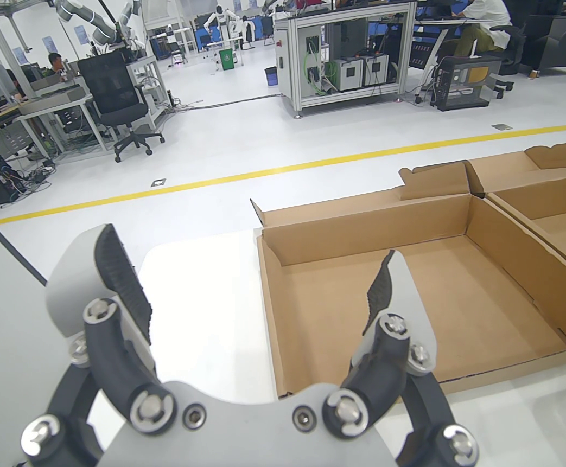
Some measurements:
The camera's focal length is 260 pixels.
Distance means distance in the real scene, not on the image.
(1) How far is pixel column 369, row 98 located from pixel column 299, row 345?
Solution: The segment joining pixel column 369, row 98 and pixel column 299, row 345 has a length of 349.4 centimeters.
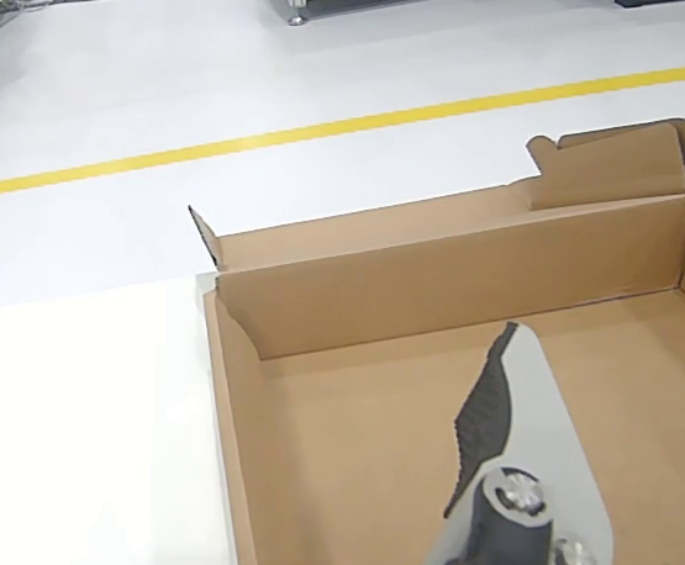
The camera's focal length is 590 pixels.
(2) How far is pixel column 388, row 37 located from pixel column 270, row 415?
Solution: The segment joining pixel column 388, row 37 and pixel column 270, row 415 has a length of 266.5 centimeters.
